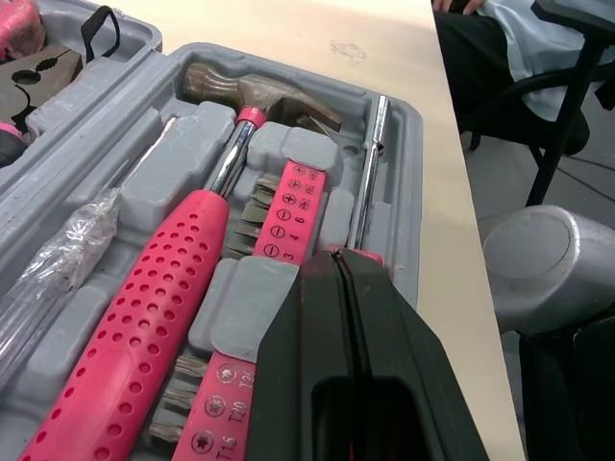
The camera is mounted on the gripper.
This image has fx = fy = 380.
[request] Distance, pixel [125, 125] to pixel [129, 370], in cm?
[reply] about 9.2 centimeters
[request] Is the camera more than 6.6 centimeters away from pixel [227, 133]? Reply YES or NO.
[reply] YES
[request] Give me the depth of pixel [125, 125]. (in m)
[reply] about 0.138 meters
